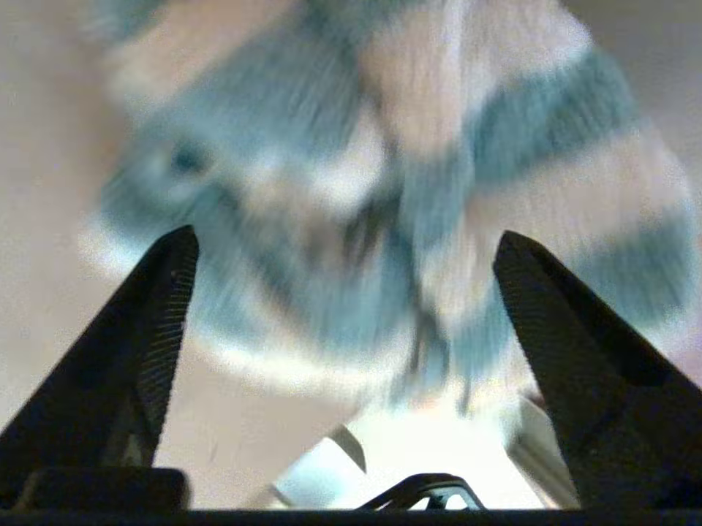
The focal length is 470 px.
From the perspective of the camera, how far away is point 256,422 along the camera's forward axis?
245 millimetres

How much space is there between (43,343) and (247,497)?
0.138 meters

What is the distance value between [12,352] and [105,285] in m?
0.051

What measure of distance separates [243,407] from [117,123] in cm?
14.8

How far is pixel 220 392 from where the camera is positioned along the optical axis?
0.766 feet

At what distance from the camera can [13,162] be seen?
17.6 cm

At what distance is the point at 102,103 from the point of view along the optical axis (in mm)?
180

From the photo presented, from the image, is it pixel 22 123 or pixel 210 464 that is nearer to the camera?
pixel 22 123

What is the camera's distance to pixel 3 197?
0.178m

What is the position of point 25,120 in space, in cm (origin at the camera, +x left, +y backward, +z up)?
(12.7, -17.4, 5.6)

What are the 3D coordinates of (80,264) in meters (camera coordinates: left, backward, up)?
(0.117, -0.195, -0.001)

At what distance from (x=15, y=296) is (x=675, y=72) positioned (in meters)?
0.271

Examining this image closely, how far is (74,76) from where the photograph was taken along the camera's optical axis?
17.5 cm

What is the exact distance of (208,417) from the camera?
0.235m

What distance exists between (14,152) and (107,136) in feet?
0.117

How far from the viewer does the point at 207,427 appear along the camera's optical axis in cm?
23.7

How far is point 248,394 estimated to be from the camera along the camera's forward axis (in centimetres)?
23.9

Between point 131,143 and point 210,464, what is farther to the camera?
point 210,464

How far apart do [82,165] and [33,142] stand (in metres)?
0.019

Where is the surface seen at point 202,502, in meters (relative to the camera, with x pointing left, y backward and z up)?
(0.081, -0.249, -0.131)
